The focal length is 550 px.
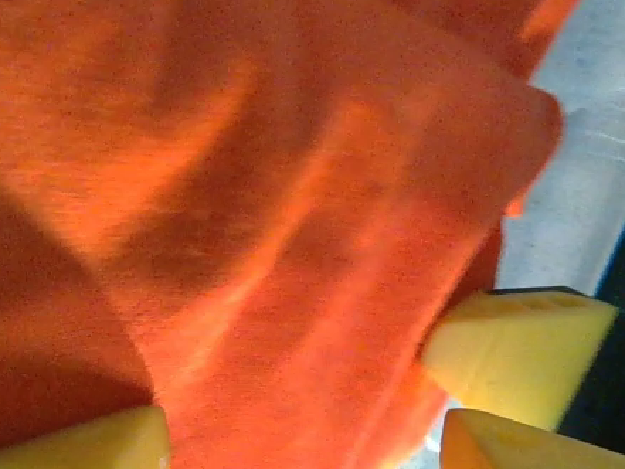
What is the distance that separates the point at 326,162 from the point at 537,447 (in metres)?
0.058

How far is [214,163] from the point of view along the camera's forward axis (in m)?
0.087

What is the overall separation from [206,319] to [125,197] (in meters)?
0.027

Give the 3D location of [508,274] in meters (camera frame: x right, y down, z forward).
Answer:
(0.118, 0.024, 0.337)

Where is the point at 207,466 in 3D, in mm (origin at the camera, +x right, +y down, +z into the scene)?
(-21, 48, 112)

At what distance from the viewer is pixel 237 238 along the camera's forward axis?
0.305ft

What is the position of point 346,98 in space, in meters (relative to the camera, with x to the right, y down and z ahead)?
(0.006, -0.025, 0.102)

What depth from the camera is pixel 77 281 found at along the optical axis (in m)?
0.078

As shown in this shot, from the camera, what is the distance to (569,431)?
7.08 inches

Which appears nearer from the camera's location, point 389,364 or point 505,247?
point 389,364

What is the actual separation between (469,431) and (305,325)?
0.044 m

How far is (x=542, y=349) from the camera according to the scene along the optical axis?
16.9 cm

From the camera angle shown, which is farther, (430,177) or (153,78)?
(430,177)

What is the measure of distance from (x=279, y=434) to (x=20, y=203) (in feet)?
0.256

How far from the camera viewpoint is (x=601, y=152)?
0.396 m

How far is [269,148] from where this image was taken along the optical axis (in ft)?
0.303

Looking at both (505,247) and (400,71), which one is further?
(505,247)

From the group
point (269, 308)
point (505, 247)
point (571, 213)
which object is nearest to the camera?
point (269, 308)

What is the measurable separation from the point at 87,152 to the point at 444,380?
12.6 centimetres

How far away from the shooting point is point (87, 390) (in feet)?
0.276

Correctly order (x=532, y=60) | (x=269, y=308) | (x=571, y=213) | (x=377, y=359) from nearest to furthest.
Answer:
(x=269, y=308)
(x=377, y=359)
(x=532, y=60)
(x=571, y=213)

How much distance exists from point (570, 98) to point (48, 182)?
0.981 feet

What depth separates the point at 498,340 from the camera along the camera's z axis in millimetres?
164
